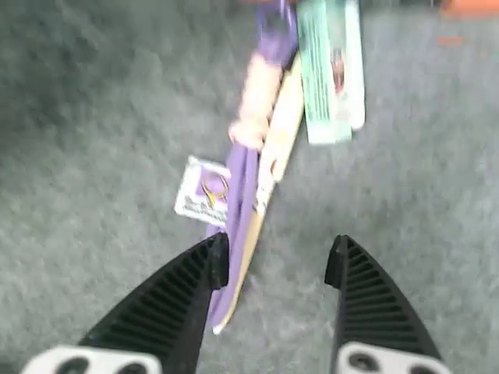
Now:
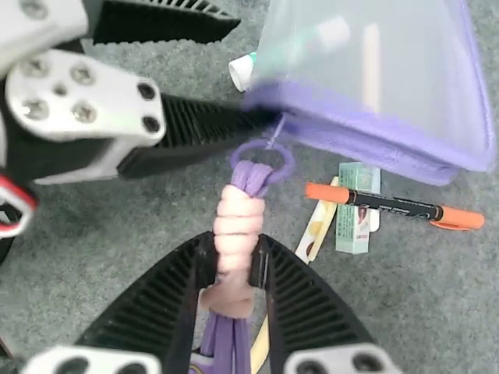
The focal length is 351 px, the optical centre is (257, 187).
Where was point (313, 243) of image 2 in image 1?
[277, 159]
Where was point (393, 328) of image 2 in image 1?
[394, 243]
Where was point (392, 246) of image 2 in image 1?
[386, 143]
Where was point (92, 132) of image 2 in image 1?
out of view
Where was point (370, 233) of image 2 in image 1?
[355, 130]
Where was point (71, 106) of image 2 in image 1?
out of view
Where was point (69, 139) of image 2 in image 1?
out of view
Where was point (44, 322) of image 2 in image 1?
out of view
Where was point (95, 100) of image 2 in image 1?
out of view
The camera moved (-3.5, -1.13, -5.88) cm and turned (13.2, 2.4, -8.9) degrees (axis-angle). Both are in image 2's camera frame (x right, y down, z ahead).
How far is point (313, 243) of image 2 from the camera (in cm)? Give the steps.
In image 1: (277, 159)
Lens distortion: small
Without the rotation = (277, 159) rotated by (-13.2, -2.4, 8.9) degrees = (260, 242)
Shift in x = 260 - 313 = -53 px
Pixels from centre = 260 - 257 = 3 px
Depth = (focal length × move right - pixels from centre × move ahead) / shift = (351 × (-3.5) - 3 × (-5.88)) / (-53) = (-1228.5 - (-17.64)) / (-53) = -1210.86 / (-53) = 22.8 cm
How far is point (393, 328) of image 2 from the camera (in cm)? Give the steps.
In image 1: (394, 243)
Lens distortion: small
Without the rotation = (394, 243) rotated by (-13.2, -2.4, 8.9) degrees = (369, 350)
Shift in x = 369 - 393 = -24 px
Pixels from centre = 369 - 257 = 112 px
Depth = (focal length × move right - pixels from centre × move ahead) / shift = (351 × (-3.5) - 112 × (-5.88)) / (-24) = (-1228.5 - (-658.56)) / (-24) = -569.94 / (-24) = 23.7 cm
